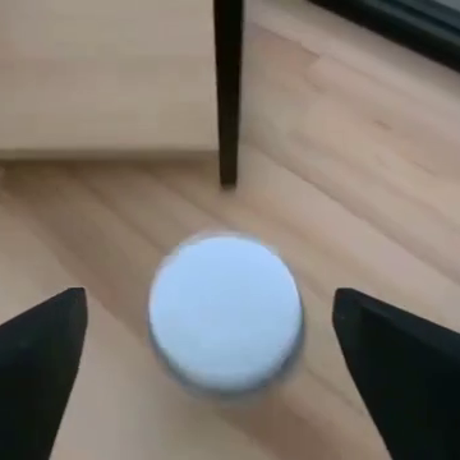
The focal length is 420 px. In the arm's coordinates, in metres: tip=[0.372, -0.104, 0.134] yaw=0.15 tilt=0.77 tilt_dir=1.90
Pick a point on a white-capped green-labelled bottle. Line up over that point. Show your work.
White-capped green-labelled bottle: pixel (225, 308)
Where the gripper would land: (223, 323)
Offset right in the picture ~ 0.001 m
Offset up in the picture ~ 0.005 m
Picture right, in the arm's axes = (cos(yaw), sin(yaw)) = (cos(0.15), sin(0.15)) = (0.989, 0.149)
Picture up, in the arm's axes = (-sin(yaw), cos(yaw)) = (-0.149, 0.989)
Move = offset right * picture right + offset up * picture up = 0.001 * (0.989, 0.149) + 0.005 * (-0.149, 0.989) = (0.000, 0.005) m
New position = tip + move = (0.372, -0.104) + (0.000, 0.005) = (0.372, -0.099) m
Distance to move = sqrt(0.000**2 + 0.005**2) = 0.005 m
Lined up to begin with (within 0.02 m)? 0.005 < 0.02, so yes
